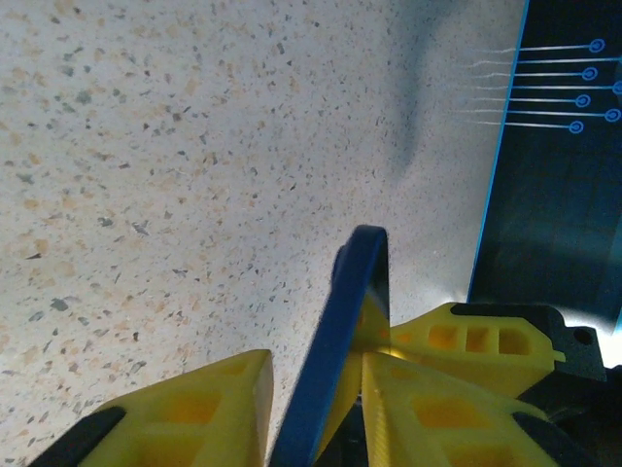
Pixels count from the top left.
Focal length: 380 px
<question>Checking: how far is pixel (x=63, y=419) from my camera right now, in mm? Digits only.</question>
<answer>115</answer>
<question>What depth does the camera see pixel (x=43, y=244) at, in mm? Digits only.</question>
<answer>100</answer>
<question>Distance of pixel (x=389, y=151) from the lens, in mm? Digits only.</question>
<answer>261</answer>
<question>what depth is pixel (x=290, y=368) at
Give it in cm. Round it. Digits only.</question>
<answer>22</answer>
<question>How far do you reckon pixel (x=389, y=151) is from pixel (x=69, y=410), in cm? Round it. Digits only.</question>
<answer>22</answer>
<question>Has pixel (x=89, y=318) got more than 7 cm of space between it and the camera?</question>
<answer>Yep</answer>
